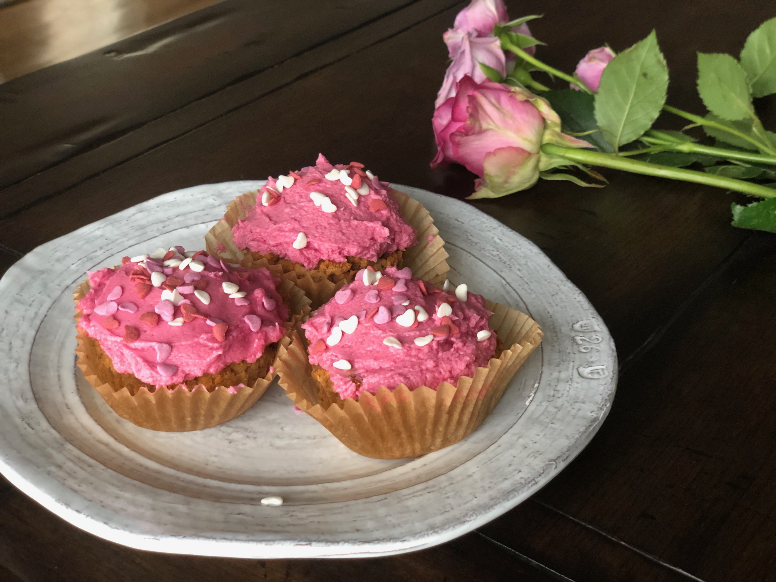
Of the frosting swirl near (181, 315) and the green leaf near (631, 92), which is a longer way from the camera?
The green leaf
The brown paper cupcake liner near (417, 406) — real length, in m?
0.075 m
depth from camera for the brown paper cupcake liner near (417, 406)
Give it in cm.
32.4 cm
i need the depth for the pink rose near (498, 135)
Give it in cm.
41.0 cm
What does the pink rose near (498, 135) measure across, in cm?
5.8 cm
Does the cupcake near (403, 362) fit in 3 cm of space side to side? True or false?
False
